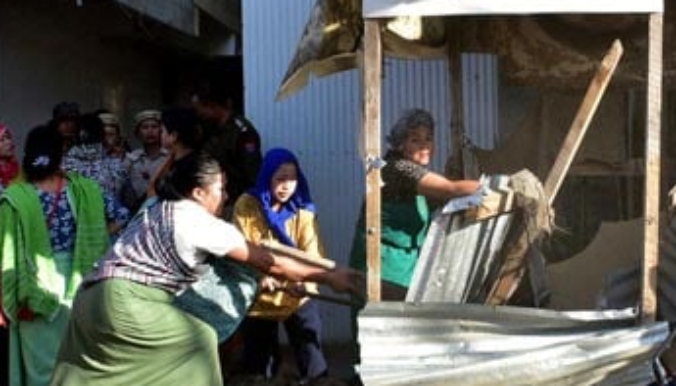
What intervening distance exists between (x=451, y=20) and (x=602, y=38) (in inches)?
39.3

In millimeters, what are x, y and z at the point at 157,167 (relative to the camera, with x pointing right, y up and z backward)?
(-1135, 159, -7767)

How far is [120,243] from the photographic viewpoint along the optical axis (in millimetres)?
5627

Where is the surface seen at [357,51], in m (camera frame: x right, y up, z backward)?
(0.10, 0.74, -6.46)

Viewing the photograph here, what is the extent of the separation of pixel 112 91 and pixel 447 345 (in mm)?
10076

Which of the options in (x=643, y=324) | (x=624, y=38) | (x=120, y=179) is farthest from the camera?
(x=120, y=179)

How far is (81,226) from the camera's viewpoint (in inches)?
264

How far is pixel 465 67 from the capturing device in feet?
24.3

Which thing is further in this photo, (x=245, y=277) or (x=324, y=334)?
(x=324, y=334)

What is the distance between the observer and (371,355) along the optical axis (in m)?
5.28

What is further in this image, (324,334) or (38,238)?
(324,334)

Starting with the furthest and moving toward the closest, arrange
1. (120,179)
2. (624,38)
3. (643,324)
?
(120,179) > (624,38) > (643,324)

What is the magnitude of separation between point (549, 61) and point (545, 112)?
1.08 feet

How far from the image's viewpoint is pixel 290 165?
269 inches

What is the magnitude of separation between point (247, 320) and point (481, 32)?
2.11m

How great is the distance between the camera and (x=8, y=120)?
1137 cm

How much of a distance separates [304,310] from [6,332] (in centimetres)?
168

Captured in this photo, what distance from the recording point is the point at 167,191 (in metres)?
5.58

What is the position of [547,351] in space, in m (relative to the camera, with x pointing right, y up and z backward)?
(0.88, -0.67, -5.16)

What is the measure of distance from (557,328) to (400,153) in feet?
4.44

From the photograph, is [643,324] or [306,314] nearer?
[643,324]

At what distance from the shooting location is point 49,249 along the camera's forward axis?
6567mm

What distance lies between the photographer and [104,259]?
564 centimetres
